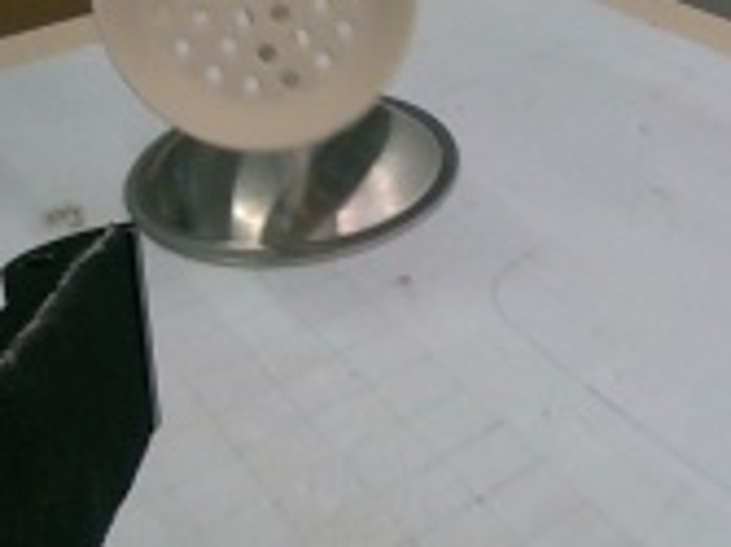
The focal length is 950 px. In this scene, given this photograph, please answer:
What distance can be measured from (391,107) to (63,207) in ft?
0.522

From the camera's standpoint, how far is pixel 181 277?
1.225ft

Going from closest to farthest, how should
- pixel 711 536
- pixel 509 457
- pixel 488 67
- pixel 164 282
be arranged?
pixel 711 536, pixel 509 457, pixel 164 282, pixel 488 67

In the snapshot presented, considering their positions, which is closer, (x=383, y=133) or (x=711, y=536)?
(x=711, y=536)

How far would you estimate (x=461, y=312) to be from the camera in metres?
0.341

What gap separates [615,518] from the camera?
0.264m

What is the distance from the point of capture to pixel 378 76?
0.302 meters

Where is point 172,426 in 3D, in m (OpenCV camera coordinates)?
(-0.061, 0.049, 0.309)

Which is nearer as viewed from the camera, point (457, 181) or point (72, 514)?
point (72, 514)

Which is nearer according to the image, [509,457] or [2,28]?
[509,457]

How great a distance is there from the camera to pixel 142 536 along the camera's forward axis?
27.5cm

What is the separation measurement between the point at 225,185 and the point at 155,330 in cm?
9.2

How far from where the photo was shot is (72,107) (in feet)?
1.648

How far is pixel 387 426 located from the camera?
0.300m

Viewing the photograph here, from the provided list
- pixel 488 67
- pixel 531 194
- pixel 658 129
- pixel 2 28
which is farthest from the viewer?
pixel 2 28

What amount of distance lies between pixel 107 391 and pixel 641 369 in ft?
0.814

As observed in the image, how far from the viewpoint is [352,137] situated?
43.6 cm

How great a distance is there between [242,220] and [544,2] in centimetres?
27.8

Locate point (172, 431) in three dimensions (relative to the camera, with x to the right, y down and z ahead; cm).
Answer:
(-6.1, 5.0, 30.7)

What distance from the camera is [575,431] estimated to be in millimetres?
292

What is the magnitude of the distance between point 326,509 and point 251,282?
116mm

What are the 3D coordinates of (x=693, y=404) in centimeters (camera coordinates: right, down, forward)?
(10.3, 4.1, 29.6)
